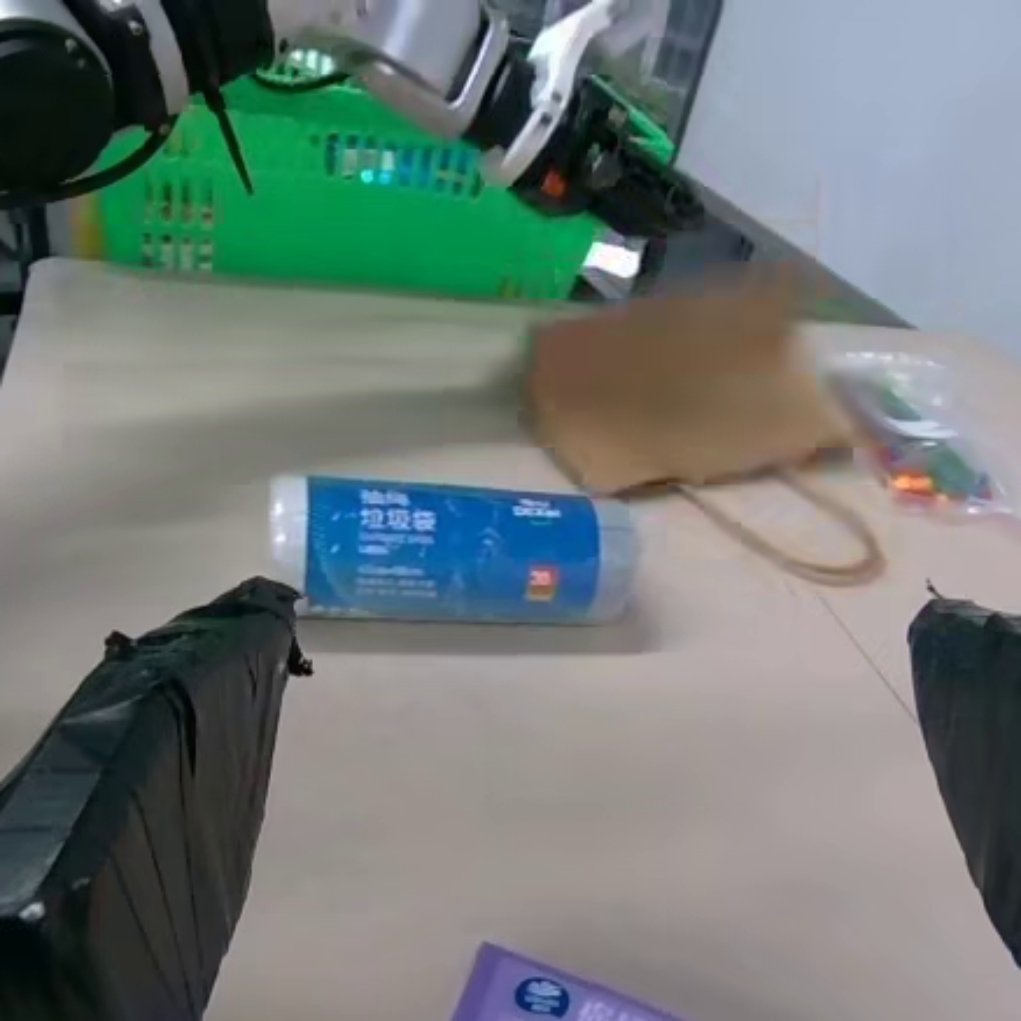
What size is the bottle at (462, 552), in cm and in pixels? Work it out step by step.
Physical size ≈ 14.2 cm
Edges: (270, 544), (638, 561)
Apparent size = √((638 − 270)² + (561 − 544)²) = 368 px
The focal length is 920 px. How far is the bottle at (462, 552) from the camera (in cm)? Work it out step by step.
Distance from the camera = focal length × physical size ÷ apparent size = 920 × 14.2 ÷ 368 = 35.5 cm
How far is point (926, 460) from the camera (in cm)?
54.1
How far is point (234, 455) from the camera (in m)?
0.432
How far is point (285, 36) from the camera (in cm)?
36.1
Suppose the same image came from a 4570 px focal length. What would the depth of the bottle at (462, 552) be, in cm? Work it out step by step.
Distance from the camera = focal length × physical size ÷ apparent size = 4570 × 14.2 ÷ 368 = 176.3 cm
